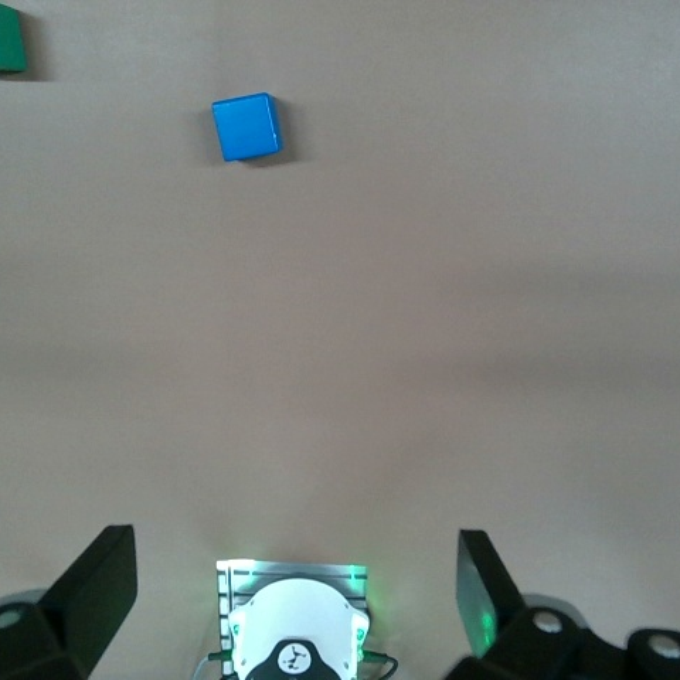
Q: Does the width of the blue block at [245, 119] exceed 2 centimetres? Answer yes or no.
A: Yes
